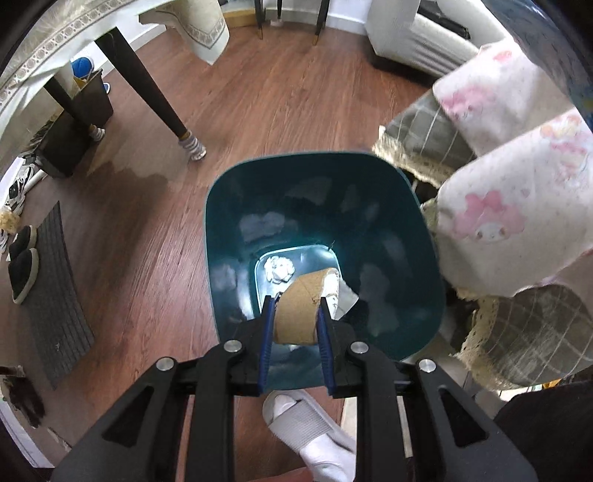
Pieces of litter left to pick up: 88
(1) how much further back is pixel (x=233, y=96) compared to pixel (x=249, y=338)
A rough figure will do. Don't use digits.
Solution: five hundred fifty-seven millimetres
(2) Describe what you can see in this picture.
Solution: Your gripper is holding a piece of brown cardboard over an open dark teal bin on a wood-look floor, with a table, footwear and patterned fabric around it.
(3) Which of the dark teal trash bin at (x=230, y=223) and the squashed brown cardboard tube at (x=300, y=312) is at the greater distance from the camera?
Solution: the dark teal trash bin
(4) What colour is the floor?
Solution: The floor is reddish brown.
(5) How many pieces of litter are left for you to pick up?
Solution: There are 88 pieces of litter left to pick up.
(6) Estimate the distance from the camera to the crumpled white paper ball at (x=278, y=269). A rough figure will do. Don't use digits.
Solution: four hundred forty-one millimetres
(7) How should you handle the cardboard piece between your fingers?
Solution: Keep a light but steady grip so it doesn't get crushed further, and open your fingers only when it is over the spot where it should drop.
